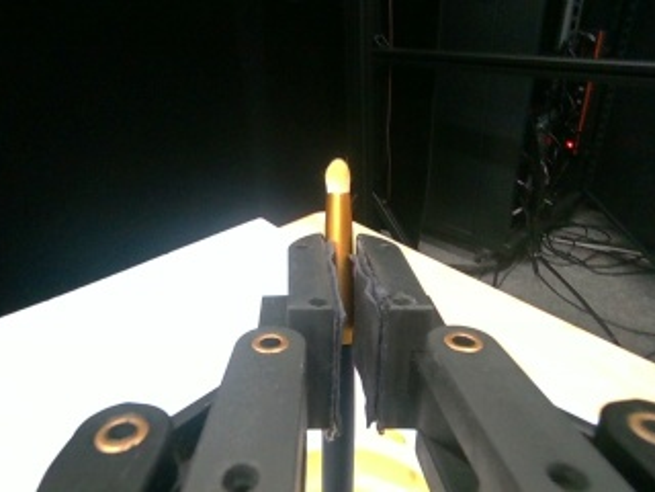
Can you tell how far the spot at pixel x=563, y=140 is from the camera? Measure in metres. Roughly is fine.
The depth at the spot at pixel x=563, y=140 is 1.8m.
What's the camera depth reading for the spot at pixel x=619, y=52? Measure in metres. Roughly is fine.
The spot at pixel x=619, y=52 is at a depth of 1.7m.
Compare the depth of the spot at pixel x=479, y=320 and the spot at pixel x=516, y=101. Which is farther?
Between the spot at pixel x=479, y=320 and the spot at pixel x=516, y=101, the greater distance from the camera belongs to the spot at pixel x=516, y=101.
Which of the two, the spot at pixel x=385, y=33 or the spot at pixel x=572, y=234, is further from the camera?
Seen from the camera, of the spot at pixel x=385, y=33 and the spot at pixel x=572, y=234 the further one is the spot at pixel x=572, y=234.
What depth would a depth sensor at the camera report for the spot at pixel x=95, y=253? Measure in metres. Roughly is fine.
The distance between the lens and the spot at pixel x=95, y=253 is 0.9m.
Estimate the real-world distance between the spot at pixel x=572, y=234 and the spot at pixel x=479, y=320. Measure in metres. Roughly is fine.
As the crow flies, the spot at pixel x=572, y=234 to the spot at pixel x=479, y=320 is 1.7m.
